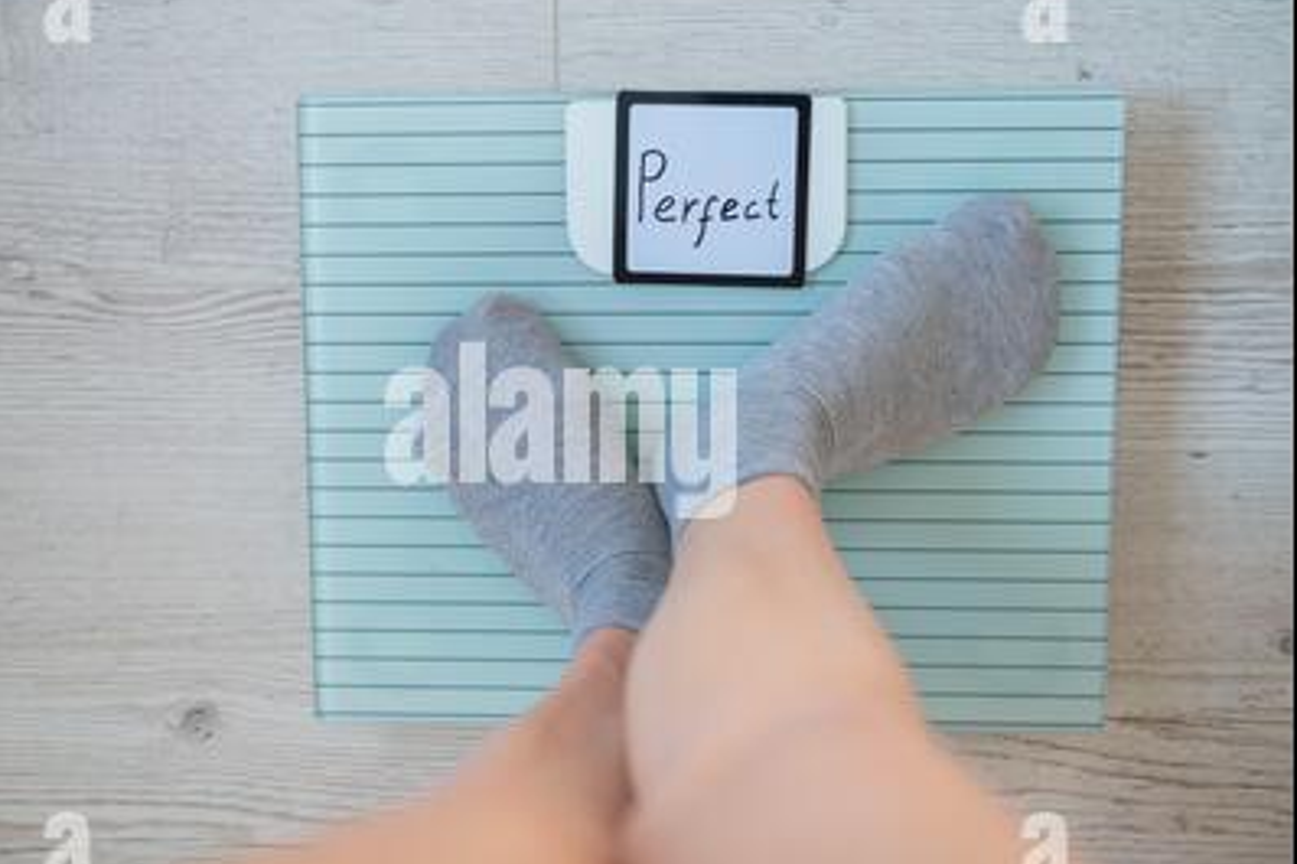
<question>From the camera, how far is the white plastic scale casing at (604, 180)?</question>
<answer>980 millimetres</answer>
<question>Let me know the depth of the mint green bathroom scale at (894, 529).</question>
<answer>995 millimetres</answer>
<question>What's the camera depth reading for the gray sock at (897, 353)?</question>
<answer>1000 millimetres</answer>
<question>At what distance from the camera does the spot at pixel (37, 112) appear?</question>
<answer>1014 millimetres</answer>
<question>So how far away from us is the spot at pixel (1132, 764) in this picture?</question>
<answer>1025 millimetres</answer>
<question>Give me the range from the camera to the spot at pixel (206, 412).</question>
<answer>1026 millimetres</answer>
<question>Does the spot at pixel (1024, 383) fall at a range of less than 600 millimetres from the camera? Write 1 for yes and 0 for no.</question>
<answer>0</answer>
